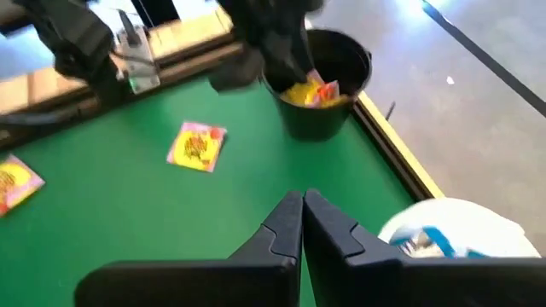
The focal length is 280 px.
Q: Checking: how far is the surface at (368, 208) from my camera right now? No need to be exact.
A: Around 16 in.
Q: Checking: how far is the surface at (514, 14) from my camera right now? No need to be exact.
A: Around 71 in.
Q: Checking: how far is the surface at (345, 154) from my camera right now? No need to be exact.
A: Around 17 in.
